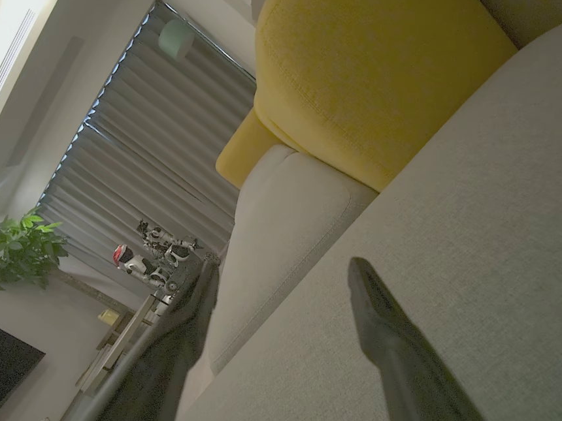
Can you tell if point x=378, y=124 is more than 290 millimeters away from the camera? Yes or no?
yes
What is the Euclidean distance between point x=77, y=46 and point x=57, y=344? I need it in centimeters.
293.5 centimeters or so.
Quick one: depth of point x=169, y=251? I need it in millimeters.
3588 millimeters from the camera.
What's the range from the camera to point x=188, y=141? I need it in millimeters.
About 3799 millimeters from the camera.
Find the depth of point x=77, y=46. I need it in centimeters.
About 332.5 centimeters.
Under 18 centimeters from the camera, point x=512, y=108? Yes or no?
no
